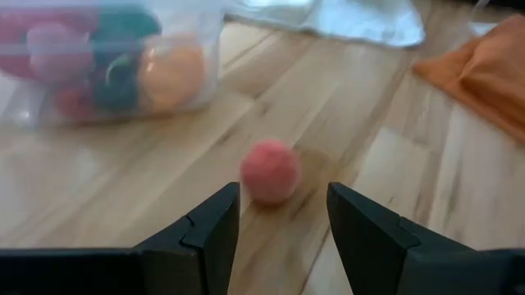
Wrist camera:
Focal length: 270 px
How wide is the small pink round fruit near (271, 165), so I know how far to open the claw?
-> 3.0cm
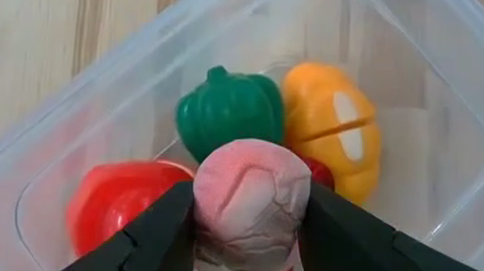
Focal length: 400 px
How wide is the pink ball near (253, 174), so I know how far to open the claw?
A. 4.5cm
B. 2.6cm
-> B.
